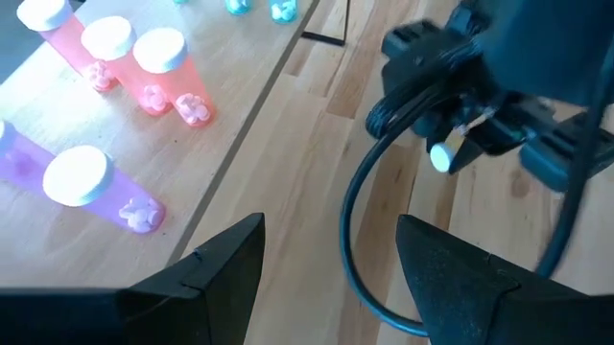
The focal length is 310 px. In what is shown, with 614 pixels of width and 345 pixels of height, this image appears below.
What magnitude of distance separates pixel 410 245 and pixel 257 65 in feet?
0.61

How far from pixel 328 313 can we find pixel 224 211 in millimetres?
151

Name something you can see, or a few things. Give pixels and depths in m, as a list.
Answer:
- pink bottles [144, 66]: 0.161 m

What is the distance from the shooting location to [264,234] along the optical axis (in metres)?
0.10

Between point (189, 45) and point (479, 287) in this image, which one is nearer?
point (479, 287)

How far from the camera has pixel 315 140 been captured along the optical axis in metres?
0.37

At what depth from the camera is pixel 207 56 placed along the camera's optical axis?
0.787 ft

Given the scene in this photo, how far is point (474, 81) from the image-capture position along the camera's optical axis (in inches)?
6.59

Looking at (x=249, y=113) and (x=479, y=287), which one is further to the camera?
(x=249, y=113)

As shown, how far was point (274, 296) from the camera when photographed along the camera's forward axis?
0.977 ft

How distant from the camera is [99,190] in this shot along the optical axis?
0.427 feet

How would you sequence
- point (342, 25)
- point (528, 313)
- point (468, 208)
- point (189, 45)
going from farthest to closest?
1. point (342, 25)
2. point (468, 208)
3. point (189, 45)
4. point (528, 313)

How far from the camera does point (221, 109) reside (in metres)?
0.22

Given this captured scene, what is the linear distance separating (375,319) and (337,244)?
0.253ft

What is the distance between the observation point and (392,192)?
339mm

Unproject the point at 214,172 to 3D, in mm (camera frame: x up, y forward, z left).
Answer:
(1, 197, 60)

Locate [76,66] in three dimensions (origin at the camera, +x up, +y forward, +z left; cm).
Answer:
(7.6, 21.4, 16.2)

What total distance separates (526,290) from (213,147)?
7.25 inches
